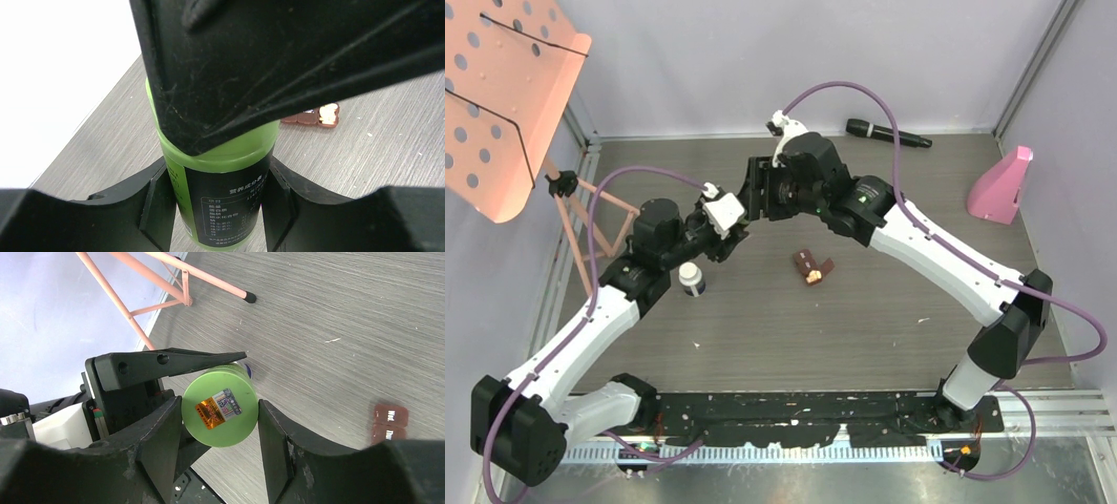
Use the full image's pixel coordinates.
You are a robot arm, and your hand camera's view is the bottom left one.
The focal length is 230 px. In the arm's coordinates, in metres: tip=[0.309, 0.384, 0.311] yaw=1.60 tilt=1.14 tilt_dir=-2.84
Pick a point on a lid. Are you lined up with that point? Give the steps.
Lid: pixel (220, 409)
Spot straight below the gripper: (219, 404)
Gap right in the image ~ 0.006 m
Gap up in the image ~ -0.004 m
Image right, in the arm's axes = (cos(yaw), sin(yaw)) = (cos(1.60), sin(1.60)) = (-0.029, 1.000)
Image up, in the arm's axes = (-sin(yaw), cos(yaw)) = (-1.000, -0.029)
Move = gap right * image right + gap up * image up = 0.006 * (-0.029, 1.000) + (-0.004) * (-1.000, -0.029) = (0.004, 0.006) m
Goal = tip + move = (0.309, 0.384) + (0.004, 0.006) = (0.313, 0.390) m
Length of the move = sqrt(0.004**2 + 0.006**2) = 0.007 m
Lined up (within 0.02 m)? 0.007 < 0.02, so yes
